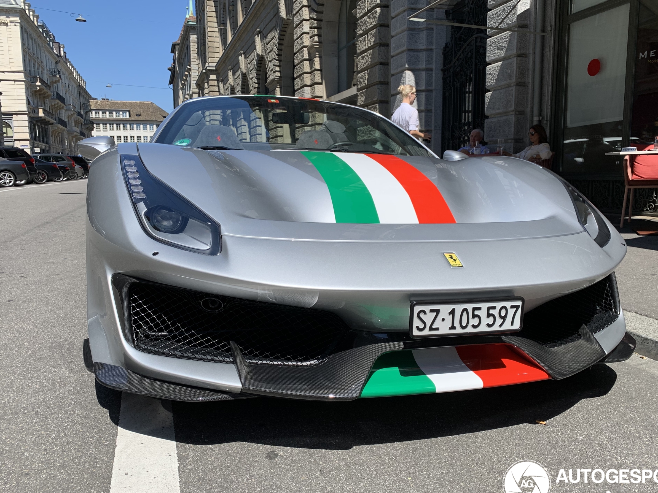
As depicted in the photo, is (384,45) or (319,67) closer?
(384,45)

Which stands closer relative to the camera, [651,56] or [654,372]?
[654,372]

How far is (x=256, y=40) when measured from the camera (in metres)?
22.3

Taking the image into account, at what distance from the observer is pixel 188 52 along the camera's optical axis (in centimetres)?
6441

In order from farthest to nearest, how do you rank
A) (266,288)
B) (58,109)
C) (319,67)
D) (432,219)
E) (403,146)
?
(58,109), (319,67), (403,146), (432,219), (266,288)

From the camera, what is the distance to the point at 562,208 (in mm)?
2262

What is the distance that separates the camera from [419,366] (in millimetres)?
1717

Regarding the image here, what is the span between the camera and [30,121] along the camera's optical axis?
5803 centimetres

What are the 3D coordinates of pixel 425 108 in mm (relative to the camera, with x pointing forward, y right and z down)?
(10879, 1803, -2576)

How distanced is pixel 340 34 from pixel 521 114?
8.81 meters

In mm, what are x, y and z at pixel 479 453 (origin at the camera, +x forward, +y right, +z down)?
(1741, 450, 617)

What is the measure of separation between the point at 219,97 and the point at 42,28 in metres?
76.2

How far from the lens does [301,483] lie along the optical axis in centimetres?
157

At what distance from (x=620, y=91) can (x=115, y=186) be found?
7397 millimetres

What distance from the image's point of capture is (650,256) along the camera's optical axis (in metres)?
4.64

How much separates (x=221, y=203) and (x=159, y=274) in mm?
373

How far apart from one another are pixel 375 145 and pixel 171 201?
159 cm

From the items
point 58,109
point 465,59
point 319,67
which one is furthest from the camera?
point 58,109

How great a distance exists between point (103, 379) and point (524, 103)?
779 centimetres

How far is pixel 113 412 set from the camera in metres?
1.98

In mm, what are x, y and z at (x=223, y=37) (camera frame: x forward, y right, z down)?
(35584, -6434, -12775)

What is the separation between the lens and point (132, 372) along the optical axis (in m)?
1.70

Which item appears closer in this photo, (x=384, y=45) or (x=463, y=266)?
(x=463, y=266)
